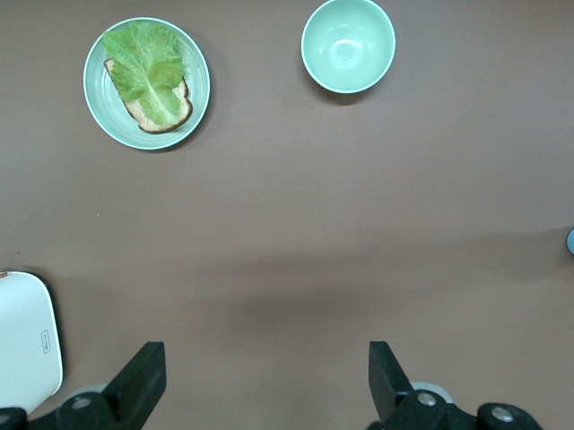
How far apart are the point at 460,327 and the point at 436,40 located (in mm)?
481

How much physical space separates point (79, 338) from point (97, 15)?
0.551 m

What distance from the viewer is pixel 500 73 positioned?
0.550m

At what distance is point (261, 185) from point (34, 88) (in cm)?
40.7

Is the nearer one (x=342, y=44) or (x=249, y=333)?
(x=342, y=44)

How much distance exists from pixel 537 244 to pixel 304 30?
0.516 meters

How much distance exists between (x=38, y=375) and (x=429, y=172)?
28.10 inches

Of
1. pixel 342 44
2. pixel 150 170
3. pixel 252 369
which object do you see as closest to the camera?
pixel 342 44

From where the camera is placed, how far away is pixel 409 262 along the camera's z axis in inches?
23.28

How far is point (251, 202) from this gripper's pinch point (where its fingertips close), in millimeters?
433

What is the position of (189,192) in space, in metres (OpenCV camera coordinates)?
(-0.168, -0.045, 0.585)

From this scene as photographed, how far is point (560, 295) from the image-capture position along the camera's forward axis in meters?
0.593

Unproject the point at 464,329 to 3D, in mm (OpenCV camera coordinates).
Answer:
(305, 193, 604)

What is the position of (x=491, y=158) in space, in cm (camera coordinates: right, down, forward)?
(33.0, -10.0, 56.7)

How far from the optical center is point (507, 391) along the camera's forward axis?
0.617 meters

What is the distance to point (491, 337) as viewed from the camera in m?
0.605

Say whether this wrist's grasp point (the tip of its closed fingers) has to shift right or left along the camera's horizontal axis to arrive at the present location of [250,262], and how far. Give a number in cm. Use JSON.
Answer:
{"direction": "left", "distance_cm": 5.7}

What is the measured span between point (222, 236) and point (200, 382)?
275 mm

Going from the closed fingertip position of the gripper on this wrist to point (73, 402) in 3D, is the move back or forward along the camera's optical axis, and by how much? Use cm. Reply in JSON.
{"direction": "back", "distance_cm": 6.1}

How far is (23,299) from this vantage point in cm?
54.3

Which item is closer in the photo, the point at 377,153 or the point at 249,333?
the point at 377,153

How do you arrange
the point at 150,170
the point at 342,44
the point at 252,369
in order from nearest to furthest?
the point at 342,44 < the point at 150,170 < the point at 252,369

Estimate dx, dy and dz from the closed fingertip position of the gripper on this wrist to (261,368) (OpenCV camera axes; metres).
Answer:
(-0.041, 0.207, 0.458)

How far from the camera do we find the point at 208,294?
607 millimetres

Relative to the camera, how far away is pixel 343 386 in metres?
0.623

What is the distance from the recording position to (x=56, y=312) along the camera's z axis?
24.29 inches
